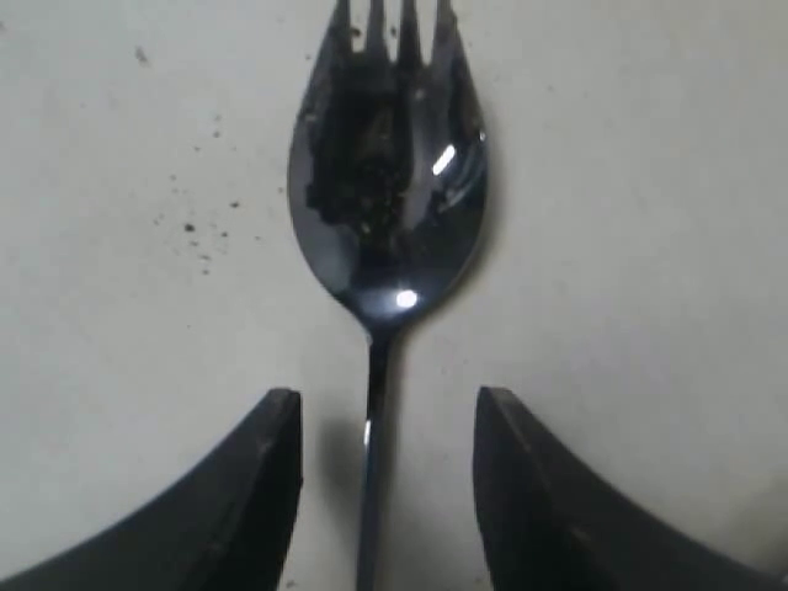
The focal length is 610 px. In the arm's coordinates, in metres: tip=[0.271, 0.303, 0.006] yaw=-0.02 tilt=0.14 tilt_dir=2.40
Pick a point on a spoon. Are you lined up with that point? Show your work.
Spoon: at (387, 177)
Spot straight below the gripper: (396, 396)
Gap right in the image ≈ -0.002 m
Gap up in the image ≈ 0.049 m
Image right, in the arm's axes = (cos(yaw), sin(yaw)) = (cos(-0.02), sin(-0.02)) = (1.000, -0.020)
Image up, in the arm's axes = (-sin(yaw), cos(yaw)) = (0.020, 1.000)
Move = gap right * image right + gap up * image up = -0.002 * (1.000, -0.020) + 0.049 * (0.020, 1.000) = (-0.001, 0.049) m
New position = tip + move = (0.271, 0.303) + (-0.001, 0.049) = (0.270, 0.352) m
Length of the move = sqrt((-0.001)^2 + 0.049^2) = 0.049 m
Lined up (within 0.02 m)? 0.049 >= 0.02, so no
